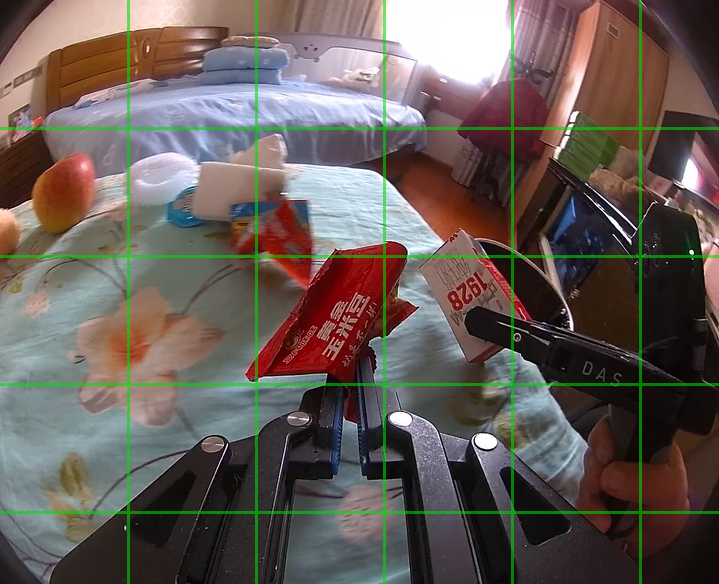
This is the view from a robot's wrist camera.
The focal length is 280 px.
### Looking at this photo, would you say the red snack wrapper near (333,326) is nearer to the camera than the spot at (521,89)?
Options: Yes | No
Yes

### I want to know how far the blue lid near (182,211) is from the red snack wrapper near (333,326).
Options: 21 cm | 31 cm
21 cm

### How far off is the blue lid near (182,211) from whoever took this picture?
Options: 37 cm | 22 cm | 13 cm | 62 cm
22 cm

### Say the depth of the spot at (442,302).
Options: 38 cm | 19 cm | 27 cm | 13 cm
19 cm

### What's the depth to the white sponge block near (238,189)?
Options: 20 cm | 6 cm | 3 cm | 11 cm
20 cm

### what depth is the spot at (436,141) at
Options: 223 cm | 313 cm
223 cm

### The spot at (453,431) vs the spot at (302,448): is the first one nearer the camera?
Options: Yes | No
No

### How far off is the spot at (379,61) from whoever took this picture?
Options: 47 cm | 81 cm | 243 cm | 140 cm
140 cm

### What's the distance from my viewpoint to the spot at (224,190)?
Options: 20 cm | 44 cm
20 cm

